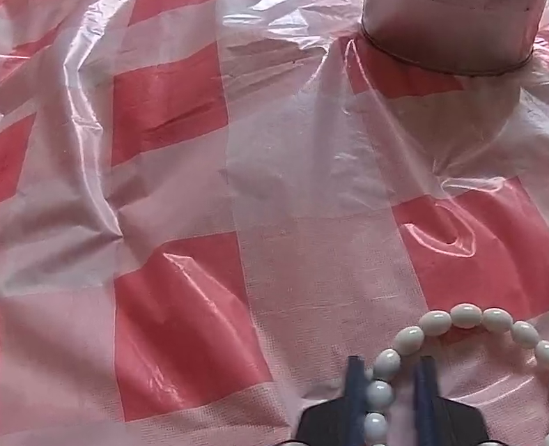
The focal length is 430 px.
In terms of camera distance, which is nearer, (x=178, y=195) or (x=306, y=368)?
(x=306, y=368)

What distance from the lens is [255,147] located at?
0.17 meters

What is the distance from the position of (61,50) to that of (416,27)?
0.647 feet

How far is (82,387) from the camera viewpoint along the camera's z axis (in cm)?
12.6

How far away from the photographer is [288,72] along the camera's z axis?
18.5 centimetres

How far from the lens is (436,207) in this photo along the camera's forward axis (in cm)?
14.6

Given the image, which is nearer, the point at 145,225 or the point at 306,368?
the point at 306,368

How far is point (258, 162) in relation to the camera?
6.50 inches

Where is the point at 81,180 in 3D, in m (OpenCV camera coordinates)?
(-0.087, -0.020, 0.178)

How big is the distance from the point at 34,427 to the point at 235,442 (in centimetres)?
7.6

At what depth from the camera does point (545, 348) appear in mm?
106

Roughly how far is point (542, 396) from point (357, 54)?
165 mm

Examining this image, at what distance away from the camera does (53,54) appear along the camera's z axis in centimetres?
21.9

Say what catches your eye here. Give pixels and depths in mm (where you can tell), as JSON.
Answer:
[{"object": "white bead bracelet", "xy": [526, 338]}, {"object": "crinkled red-and-white checked plastic sheet", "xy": [178, 226], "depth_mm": 158}]

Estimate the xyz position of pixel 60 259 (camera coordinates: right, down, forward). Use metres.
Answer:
(-0.089, 0.012, 0.160)

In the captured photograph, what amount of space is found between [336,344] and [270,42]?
144 mm

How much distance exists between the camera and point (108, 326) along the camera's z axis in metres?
0.14

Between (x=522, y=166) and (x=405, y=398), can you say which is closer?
(x=405, y=398)
